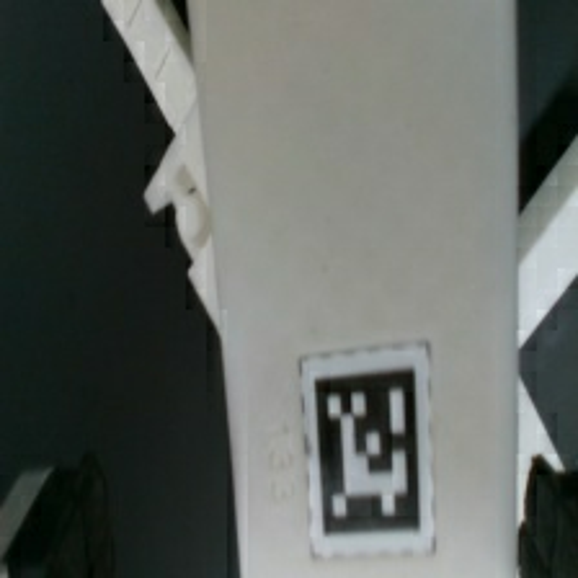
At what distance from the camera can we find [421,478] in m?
0.082

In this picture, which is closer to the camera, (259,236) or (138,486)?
(259,236)

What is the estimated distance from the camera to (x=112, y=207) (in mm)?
260

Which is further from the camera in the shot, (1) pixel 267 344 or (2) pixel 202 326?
(2) pixel 202 326

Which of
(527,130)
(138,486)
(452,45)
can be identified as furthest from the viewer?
(138,486)

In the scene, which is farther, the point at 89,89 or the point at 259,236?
the point at 89,89

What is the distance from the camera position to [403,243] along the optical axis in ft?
0.252

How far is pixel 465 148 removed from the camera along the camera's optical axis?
0.240 ft

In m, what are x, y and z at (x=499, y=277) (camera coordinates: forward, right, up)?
(0.076, 0.038, 0.001)

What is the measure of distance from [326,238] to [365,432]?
0.024 meters

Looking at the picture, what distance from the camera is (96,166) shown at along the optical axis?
10.13 inches

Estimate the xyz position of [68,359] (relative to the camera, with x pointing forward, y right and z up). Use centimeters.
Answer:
(27.9, -15.3, -2.9)

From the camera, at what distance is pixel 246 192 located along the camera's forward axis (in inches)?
3.10

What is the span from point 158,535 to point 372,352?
0.838 ft

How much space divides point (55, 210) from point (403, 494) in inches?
10.17

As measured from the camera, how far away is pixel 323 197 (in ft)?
0.253

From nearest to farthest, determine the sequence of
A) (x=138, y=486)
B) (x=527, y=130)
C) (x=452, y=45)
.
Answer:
(x=452, y=45) < (x=527, y=130) < (x=138, y=486)

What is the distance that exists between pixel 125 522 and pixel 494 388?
279 mm

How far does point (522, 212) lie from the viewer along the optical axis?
231 millimetres

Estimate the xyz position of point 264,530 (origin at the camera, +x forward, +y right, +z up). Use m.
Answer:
(0.088, -0.006, -0.030)

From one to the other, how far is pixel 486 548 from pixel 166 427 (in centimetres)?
23.3

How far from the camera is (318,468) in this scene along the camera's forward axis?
8.5 cm

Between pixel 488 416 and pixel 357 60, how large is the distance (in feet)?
0.151
